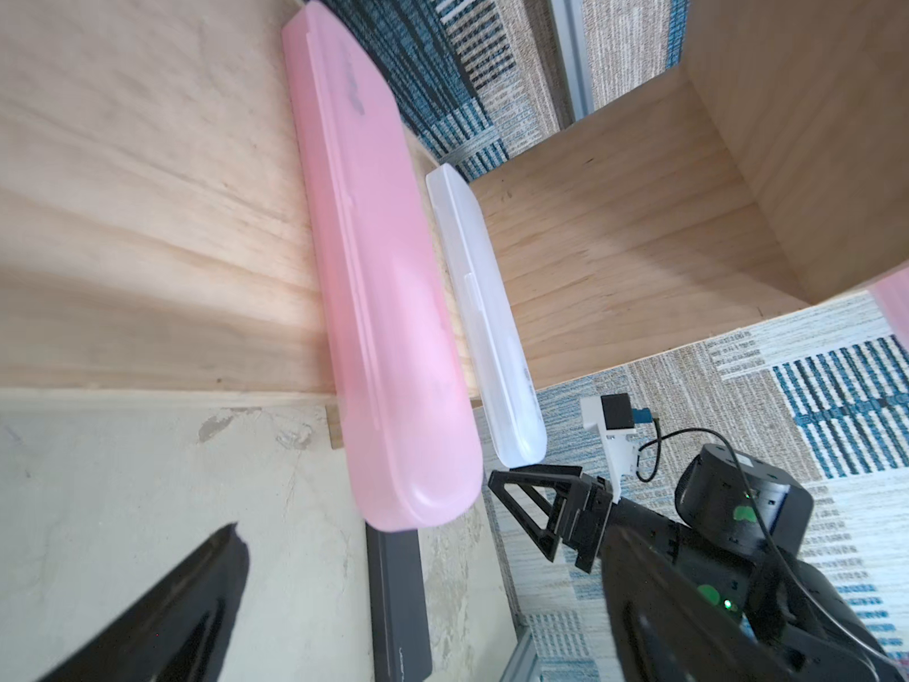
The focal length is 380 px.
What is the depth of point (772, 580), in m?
0.282
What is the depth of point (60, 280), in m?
0.071
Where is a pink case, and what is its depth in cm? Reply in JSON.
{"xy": [406, 412], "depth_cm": 12.6}
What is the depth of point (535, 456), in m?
0.252
